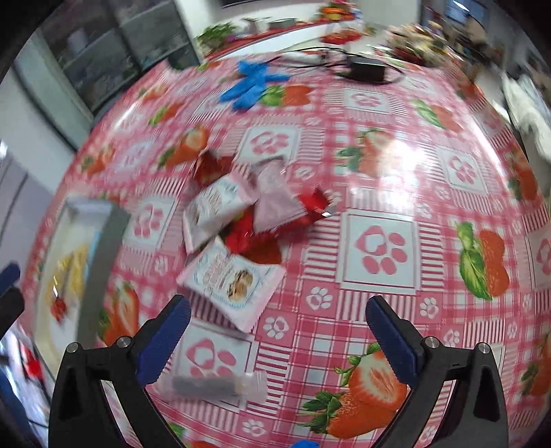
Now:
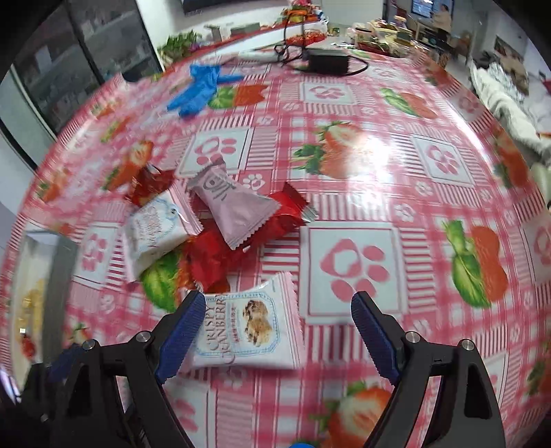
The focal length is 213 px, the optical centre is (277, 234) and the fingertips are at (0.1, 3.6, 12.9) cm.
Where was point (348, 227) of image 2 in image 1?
[378, 217]
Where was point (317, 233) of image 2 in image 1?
[354, 218]
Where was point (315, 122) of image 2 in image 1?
[355, 127]
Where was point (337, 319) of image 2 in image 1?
[365, 287]
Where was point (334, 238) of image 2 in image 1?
[367, 224]
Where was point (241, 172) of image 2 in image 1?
[294, 164]
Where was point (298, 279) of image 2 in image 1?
[337, 252]
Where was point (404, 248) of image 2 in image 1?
[421, 238]
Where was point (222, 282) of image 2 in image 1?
[275, 251]
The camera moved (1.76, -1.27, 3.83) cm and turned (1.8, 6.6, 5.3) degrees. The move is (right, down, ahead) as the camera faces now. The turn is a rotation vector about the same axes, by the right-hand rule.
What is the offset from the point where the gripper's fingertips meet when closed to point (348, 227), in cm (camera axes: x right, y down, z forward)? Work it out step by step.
Match in image 1: (378, 217)
Lens distortion: too large to triangulate
Depth ≈ 15.1 cm
Right of the camera ≈ 5.2 cm
Down from the camera ≈ -0.5 cm
Offset = (right, down, depth) − fingertips = (5.2, -0.5, 15.1) − (0.1, 3.6, 12.9) = (5.1, -4.1, 2.2) cm
If I closed now, would that point be between the fingertips? no
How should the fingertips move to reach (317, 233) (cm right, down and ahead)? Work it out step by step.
Match in image 1: (354, 218)
Lens distortion: too large to triangulate
Depth ≈ 15.2 cm
Right of the camera = (x − centre x) × depth / focal length = (317 − 277) × 15.2 / 213 = 2.9 cm
Down from the camera = (y − centre y) × depth / focal length = (233 − 234) × 15.2 / 213 = -0.1 cm
Offset = (right, down, depth) − fingertips = (2.9, -0.1, 15.2) − (0.1, 3.6, 12.9) = (2.8, -3.7, 2.3) cm
If I closed now, would that point be between the fingertips? no
